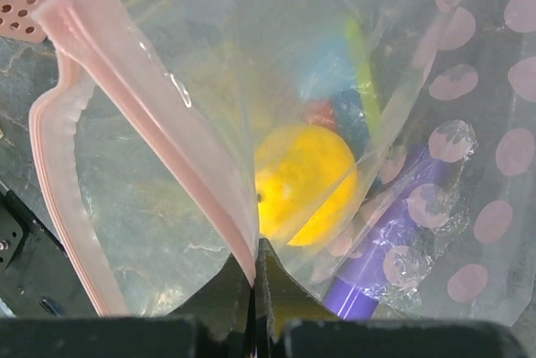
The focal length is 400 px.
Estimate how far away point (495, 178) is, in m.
0.259
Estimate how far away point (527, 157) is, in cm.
25.0
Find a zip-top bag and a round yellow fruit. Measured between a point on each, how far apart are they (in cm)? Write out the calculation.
Zip-top bag: at (503, 163), depth ≈ 25.6 cm
Round yellow fruit: at (302, 181), depth ≈ 26.0 cm
Gap across the image ≈ 13.2 cm
Depth gap = 26.0 − 25.6 = 0.4 cm
Distance = √(gap across the image² + depth gap²) = √(13.2² + 0.4²) = 13.2 cm
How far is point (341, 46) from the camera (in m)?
0.287
